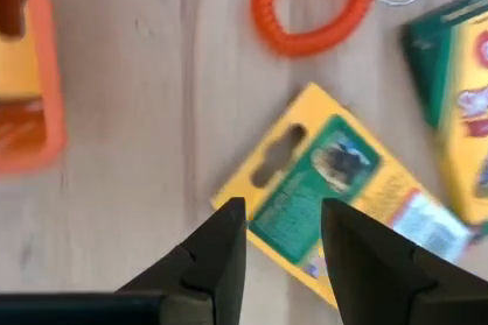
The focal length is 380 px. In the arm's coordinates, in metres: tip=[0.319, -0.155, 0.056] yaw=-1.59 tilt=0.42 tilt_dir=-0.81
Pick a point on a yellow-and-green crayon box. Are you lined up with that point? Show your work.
Yellow-and-green crayon box: at (341, 168)
Spot straight below the gripper: (234, 183)
Gap right in the picture ≈ 0.047 m
Gap up in the picture ≈ 0.005 m
Picture right, in the arm's axes = (cos(yaw), sin(yaw)) = (cos(-1.59), sin(-1.59)) = (-0.019, -1.000)
Picture up, in the arm's axes = (-sin(yaw), cos(yaw)) = (1.000, -0.019)
Move = gap right × picture right + gap up × picture up = 0.047 × (-0.019, -1.000) + 0.005 × (1.000, -0.019) = (0.004, -0.047) m
New position = tip + move = (0.319, -0.155) + (0.004, -0.047) = (0.323, -0.202) m
Distance to move = √(0.004² + (-0.047)²) = 0.047 m
Lined up (within 0.02 m)? 0.047 ≥ 0.02, so no
